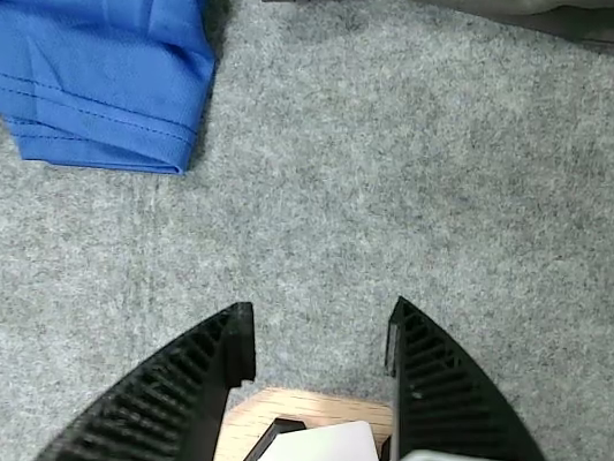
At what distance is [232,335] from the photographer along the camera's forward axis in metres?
0.12

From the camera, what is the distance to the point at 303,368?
0.24 m

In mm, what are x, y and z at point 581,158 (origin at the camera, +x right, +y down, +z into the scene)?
(112, -30, 224)

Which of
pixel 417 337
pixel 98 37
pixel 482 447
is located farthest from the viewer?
pixel 98 37

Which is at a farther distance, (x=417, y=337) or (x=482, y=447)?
(x=417, y=337)

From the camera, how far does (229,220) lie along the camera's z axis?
23.1 cm

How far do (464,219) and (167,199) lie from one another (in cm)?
12.9

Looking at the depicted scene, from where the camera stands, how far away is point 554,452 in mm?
236

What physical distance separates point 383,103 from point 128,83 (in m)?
0.11

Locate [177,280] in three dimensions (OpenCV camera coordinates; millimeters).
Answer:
(-58, 23, 235)

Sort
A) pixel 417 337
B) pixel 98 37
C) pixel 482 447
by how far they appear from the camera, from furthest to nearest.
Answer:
pixel 98 37 > pixel 417 337 > pixel 482 447

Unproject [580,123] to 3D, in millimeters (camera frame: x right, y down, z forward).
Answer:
(111, -43, 222)

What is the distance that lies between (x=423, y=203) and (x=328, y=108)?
57 millimetres

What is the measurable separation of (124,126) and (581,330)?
20.9 centimetres

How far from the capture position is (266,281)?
0.23 m

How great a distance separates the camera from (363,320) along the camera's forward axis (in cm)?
23.3

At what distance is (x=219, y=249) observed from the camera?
233mm

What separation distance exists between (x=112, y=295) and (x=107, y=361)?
0.103ft

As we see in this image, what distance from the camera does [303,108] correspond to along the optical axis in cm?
22.5

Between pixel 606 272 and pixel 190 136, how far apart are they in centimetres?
18.2

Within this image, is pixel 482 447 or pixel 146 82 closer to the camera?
pixel 482 447

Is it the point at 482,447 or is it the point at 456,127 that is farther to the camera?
the point at 456,127

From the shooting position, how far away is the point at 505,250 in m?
0.23
